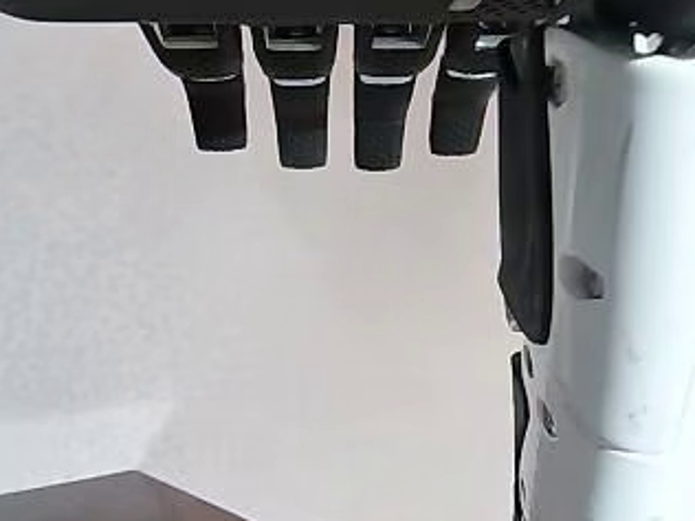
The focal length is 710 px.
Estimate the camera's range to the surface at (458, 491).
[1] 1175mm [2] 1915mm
[1]

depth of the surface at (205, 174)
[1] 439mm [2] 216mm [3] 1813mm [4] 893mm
[4]

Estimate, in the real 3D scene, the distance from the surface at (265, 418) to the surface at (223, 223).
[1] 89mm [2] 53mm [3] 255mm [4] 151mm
[3]

